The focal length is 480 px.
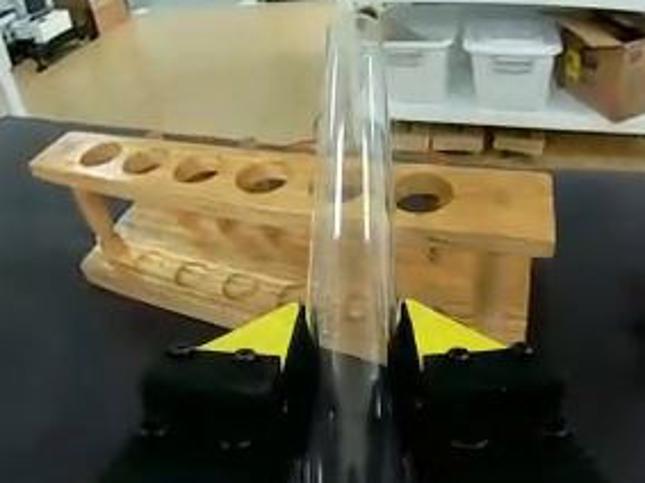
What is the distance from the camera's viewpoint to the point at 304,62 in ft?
7.626

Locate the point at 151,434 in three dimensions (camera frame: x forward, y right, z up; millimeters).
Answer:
(77, -30, -35)

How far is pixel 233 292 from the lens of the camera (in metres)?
0.239

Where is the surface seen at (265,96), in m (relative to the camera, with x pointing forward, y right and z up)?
(2.128, -0.268, 0.655)

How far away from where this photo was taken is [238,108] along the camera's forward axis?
81.96 inches

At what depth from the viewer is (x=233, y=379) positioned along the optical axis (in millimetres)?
82

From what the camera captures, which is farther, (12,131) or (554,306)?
(12,131)

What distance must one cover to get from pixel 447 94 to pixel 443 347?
5.064ft

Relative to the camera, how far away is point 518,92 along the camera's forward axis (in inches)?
53.57

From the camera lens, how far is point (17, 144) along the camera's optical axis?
1.373 ft

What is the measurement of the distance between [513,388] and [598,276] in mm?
179

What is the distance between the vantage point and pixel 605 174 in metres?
0.272

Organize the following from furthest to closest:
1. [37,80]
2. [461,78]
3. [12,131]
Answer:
1. [37,80]
2. [461,78]
3. [12,131]

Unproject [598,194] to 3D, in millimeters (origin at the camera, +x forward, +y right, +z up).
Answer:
(261, 168, 22)

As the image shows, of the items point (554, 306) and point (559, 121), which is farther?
point (559, 121)

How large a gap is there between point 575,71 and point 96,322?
1.543m

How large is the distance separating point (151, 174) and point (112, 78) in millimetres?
2849

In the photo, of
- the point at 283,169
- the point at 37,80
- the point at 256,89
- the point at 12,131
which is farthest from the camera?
the point at 37,80

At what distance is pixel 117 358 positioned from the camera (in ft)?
0.754

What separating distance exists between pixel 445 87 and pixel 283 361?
152.4 cm

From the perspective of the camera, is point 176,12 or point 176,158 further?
point 176,12

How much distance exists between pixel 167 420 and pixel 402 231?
0.097 meters

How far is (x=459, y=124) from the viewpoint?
1.596m
